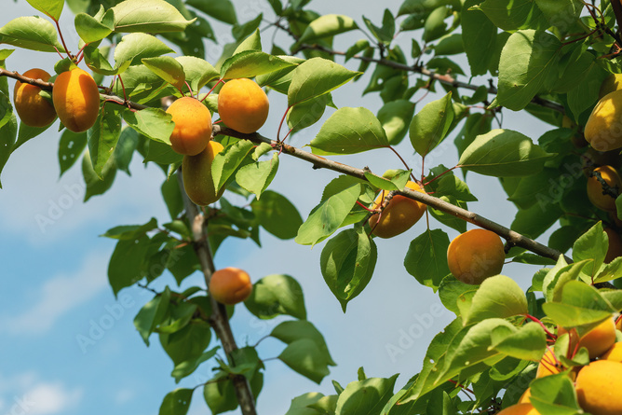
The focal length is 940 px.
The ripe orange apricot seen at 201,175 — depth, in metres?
0.711
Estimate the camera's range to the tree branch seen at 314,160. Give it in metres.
0.702
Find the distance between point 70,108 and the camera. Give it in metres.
0.672
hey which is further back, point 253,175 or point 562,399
point 253,175
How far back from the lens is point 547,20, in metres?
0.728
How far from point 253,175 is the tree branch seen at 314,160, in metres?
0.051
